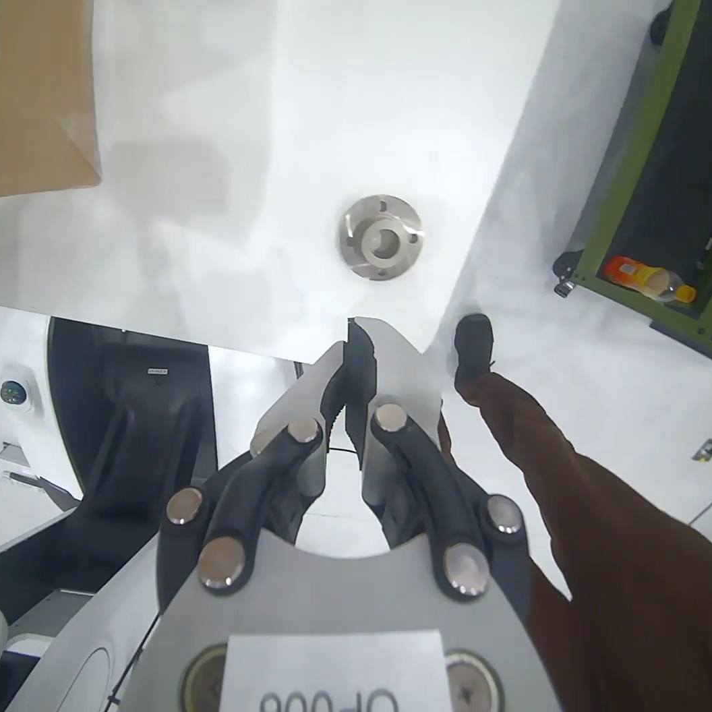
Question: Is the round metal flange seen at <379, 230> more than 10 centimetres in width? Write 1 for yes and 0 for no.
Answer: 0

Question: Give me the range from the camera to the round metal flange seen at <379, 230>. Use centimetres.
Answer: roughly 20.4 centimetres

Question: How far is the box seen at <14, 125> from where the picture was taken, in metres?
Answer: roughly 0.133 metres

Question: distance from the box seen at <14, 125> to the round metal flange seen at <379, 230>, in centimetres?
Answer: roughly 18.7 centimetres

